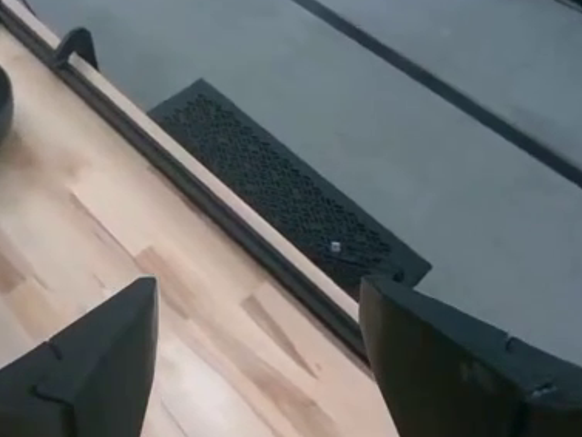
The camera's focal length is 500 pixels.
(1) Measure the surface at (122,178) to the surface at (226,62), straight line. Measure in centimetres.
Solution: About 150.9 cm
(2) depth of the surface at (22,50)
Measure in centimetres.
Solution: About 65.6 cm
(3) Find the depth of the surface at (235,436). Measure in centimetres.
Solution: About 46.3 cm
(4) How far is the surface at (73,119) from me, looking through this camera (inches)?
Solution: About 24.0 in
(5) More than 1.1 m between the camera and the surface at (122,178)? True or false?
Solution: False
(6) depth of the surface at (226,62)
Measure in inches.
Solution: About 77.7 in
